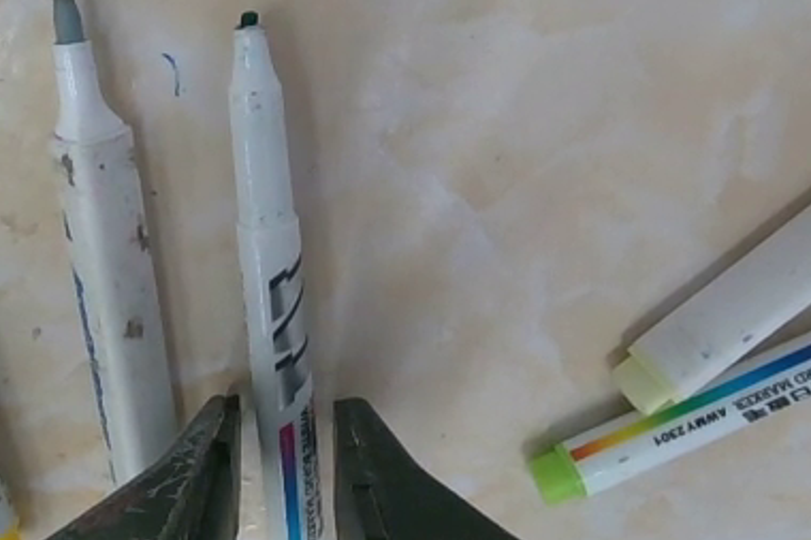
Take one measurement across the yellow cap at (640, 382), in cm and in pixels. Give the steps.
Physical span ≈ 1.0 cm
Endpoints: (621, 363), (665, 407)
Apparent span = sqrt((665 - 621)^2 + (407 - 363)^2) = 62 px
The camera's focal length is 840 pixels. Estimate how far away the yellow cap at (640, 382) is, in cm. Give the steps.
Depth = focal length * physical span / apparent span = 840 * 1.0 / 62 = 13.5 cm
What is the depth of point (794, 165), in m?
0.14
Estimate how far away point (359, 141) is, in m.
0.13
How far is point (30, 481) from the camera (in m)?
0.15
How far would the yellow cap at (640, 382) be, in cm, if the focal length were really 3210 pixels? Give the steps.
Depth = focal length * physical span / apparent span = 3210 * 1.0 / 62 = 51.8 cm
